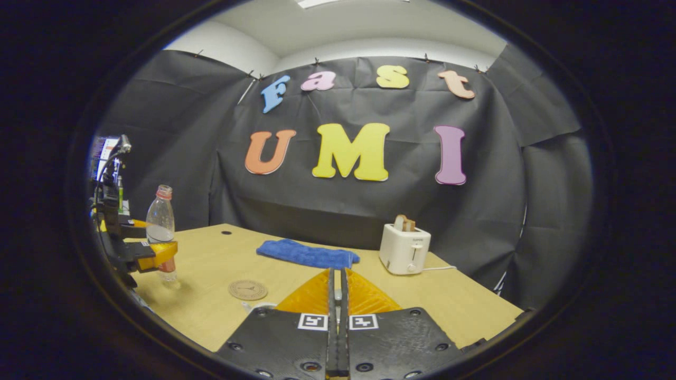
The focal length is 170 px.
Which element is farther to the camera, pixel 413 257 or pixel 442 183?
pixel 442 183

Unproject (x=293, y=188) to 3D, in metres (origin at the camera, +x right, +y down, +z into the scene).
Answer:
(-0.193, -0.097, 0.819)

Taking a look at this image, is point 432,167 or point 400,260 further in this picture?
point 432,167

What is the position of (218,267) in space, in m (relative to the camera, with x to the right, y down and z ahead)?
(-0.346, 0.209, 0.403)

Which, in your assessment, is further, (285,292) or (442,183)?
(442,183)

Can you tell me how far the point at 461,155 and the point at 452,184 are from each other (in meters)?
0.154

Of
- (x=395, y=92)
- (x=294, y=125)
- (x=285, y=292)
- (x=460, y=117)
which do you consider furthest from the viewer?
(x=294, y=125)

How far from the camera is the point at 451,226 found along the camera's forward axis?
2.028 ft

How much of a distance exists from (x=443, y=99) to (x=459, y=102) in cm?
9.2

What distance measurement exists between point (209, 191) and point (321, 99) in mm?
913

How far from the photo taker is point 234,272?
40.2cm

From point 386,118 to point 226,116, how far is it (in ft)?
3.311

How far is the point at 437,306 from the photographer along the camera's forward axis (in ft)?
0.965

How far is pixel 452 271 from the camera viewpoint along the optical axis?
1.592 feet

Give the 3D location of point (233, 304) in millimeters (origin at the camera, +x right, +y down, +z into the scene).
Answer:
(-210, 232, 260)

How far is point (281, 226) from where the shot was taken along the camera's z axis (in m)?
0.851

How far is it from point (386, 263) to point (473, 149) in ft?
2.177

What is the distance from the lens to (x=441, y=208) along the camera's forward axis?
630 mm

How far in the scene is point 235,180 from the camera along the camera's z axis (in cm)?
89.0

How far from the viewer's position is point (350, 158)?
74.3 centimetres

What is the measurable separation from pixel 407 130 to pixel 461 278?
0.707 m

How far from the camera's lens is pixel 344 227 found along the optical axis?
2.509ft

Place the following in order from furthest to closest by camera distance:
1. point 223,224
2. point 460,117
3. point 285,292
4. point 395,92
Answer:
point 223,224
point 395,92
point 460,117
point 285,292
